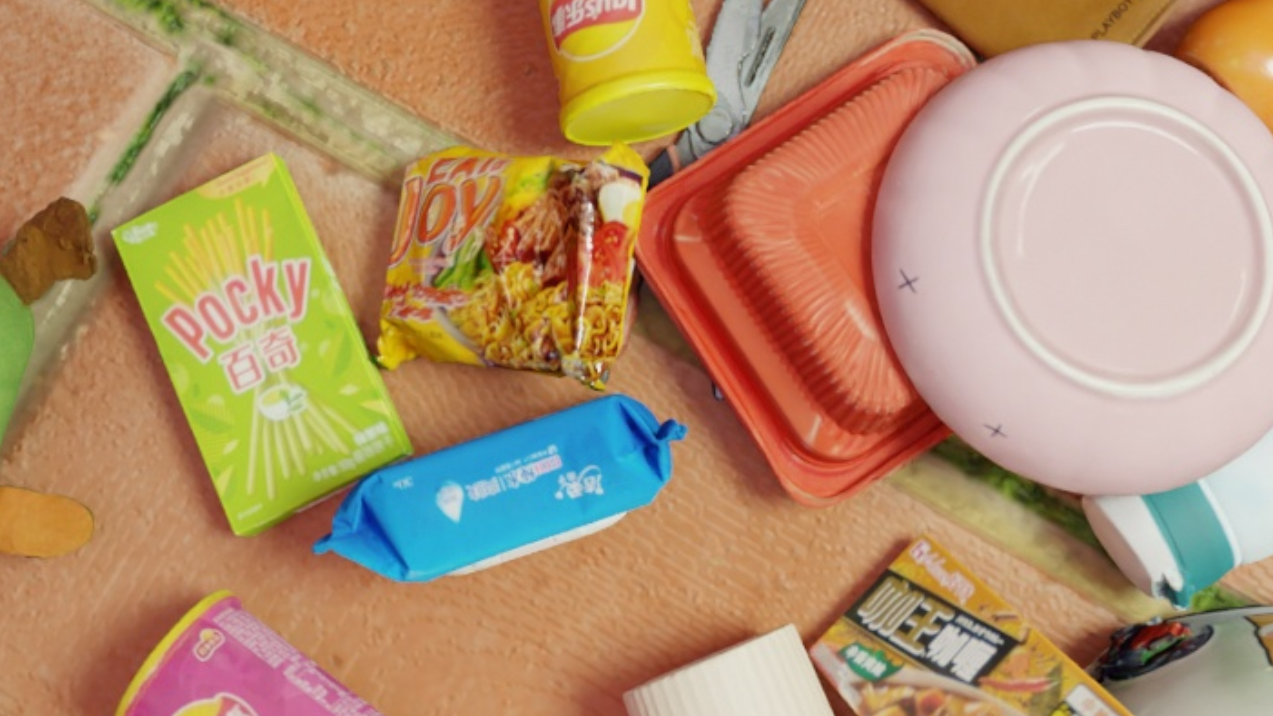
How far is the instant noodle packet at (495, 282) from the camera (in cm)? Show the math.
Opposite edges: (385, 272), (634, 270)
True size ≈ 11.0 cm
Apparent size = √((634 − 385)² + (272 − 270)²) = 249 px
Focal length ≈ 1670 px
Distance from the camera = focal length × true size ÷ apparent size = 1670 × 11.0 ÷ 249 = 73.8 cm
